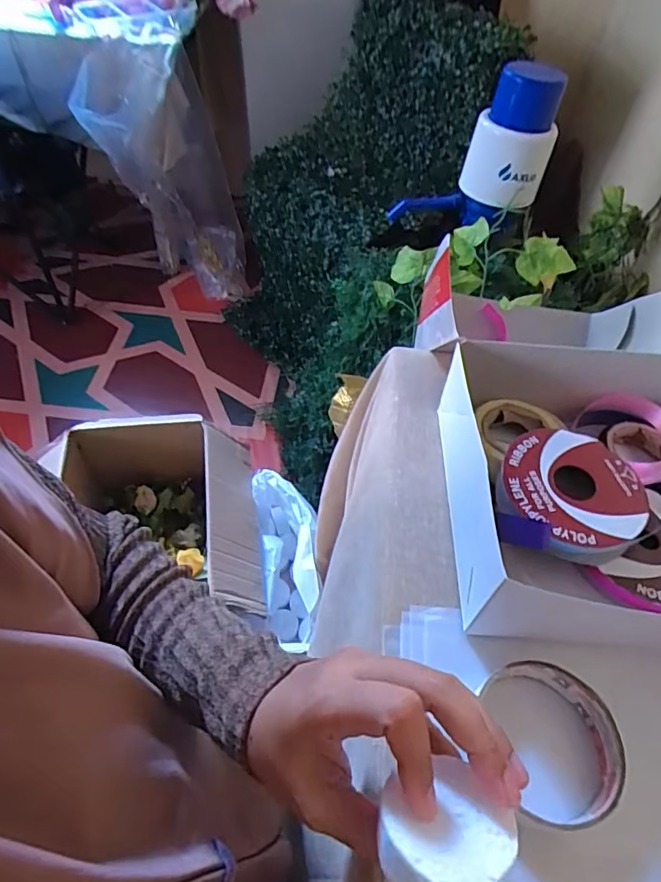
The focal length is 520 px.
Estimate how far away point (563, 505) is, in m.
0.357
